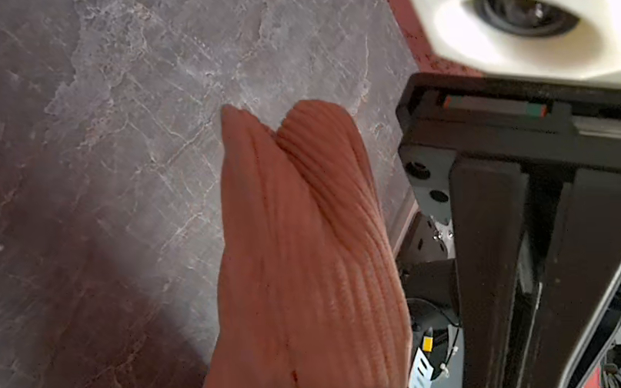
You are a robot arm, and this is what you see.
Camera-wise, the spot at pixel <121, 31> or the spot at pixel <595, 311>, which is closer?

spot at pixel <595, 311>

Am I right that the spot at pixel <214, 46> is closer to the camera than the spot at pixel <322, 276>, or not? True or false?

false

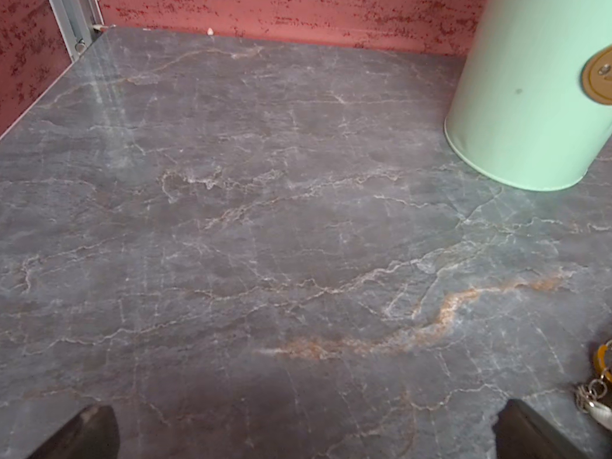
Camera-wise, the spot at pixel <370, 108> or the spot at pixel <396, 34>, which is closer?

spot at pixel <370, 108>

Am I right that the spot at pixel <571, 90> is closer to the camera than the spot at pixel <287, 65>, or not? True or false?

true

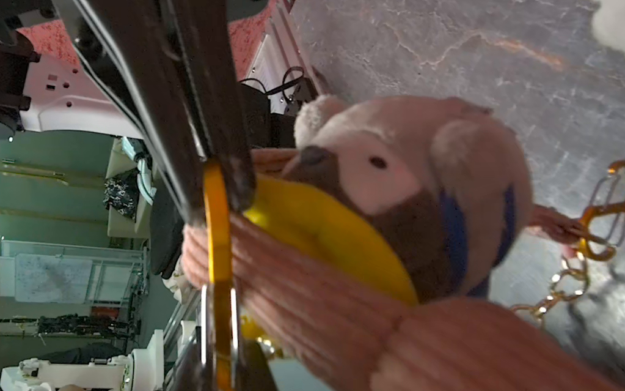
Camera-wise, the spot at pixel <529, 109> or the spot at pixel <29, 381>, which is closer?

spot at pixel <529, 109>

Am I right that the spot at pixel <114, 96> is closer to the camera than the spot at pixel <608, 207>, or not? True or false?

true

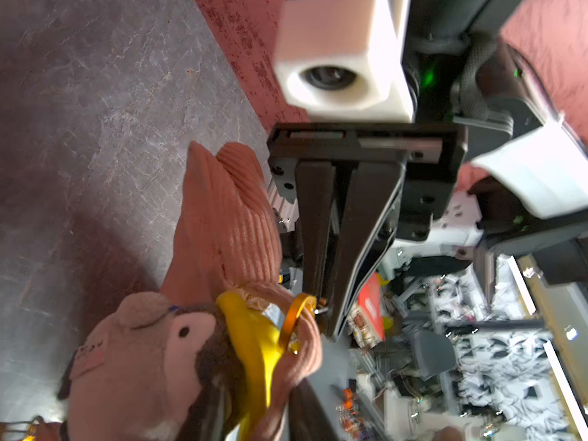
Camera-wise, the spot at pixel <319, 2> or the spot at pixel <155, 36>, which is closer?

spot at pixel <319, 2>

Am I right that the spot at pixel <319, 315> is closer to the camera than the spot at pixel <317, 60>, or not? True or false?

false

